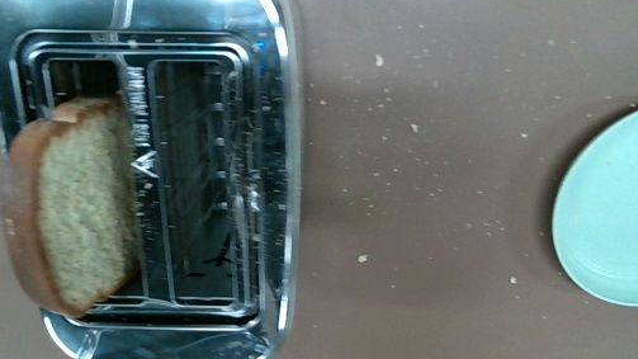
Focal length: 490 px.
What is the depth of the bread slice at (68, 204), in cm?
24.7
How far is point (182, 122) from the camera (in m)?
0.272
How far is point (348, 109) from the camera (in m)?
0.427
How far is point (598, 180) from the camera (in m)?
0.442
